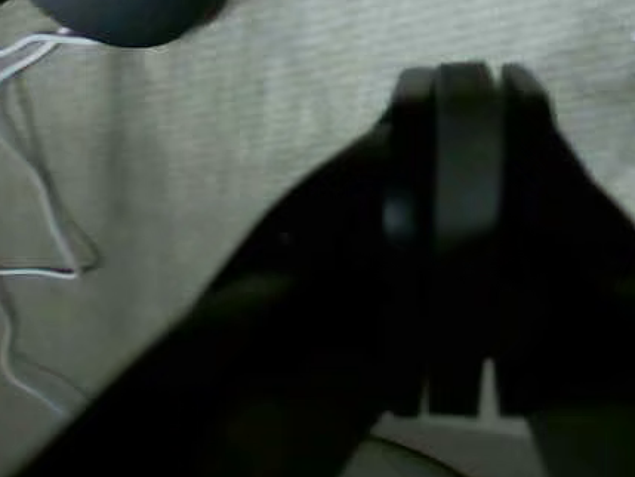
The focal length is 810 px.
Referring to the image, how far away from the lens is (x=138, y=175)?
1442 mm

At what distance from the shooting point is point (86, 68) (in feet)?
4.363

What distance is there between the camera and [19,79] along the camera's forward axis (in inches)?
55.06

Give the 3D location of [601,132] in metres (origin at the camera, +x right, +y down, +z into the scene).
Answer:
(0.382, -0.141, 1.030)

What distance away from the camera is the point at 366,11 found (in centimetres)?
105.9

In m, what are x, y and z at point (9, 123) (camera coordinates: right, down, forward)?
(-0.513, -0.201, 1.482)

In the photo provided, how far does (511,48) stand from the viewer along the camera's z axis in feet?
3.304

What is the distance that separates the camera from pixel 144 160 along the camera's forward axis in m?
1.415

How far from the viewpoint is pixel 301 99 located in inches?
47.25

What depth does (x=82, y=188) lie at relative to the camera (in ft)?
4.982

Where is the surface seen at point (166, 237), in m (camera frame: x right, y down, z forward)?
(-0.259, -0.005, 1.519)

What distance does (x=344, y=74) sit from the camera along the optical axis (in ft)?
3.747
